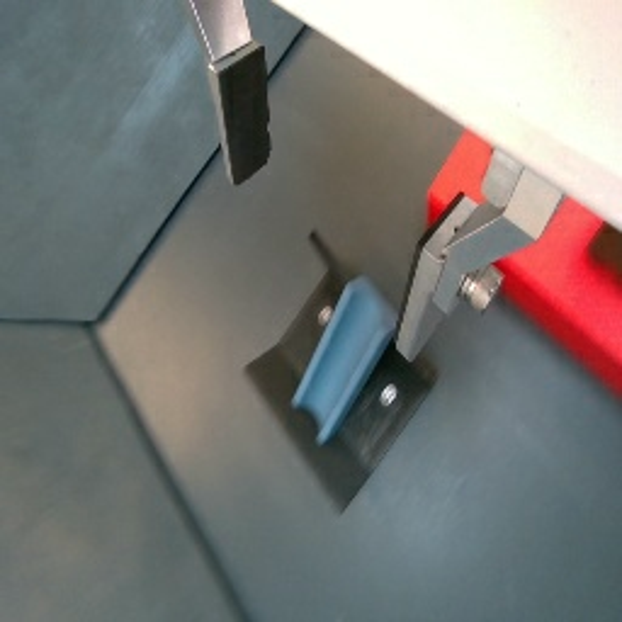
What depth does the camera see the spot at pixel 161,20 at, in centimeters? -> 36.7 cm
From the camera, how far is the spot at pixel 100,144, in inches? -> 15.0 in
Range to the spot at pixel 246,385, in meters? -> 0.364 m
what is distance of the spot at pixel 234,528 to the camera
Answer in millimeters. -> 346 mm
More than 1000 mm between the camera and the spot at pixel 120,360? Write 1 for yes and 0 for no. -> 0
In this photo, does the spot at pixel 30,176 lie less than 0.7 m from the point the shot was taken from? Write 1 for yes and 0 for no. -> 1
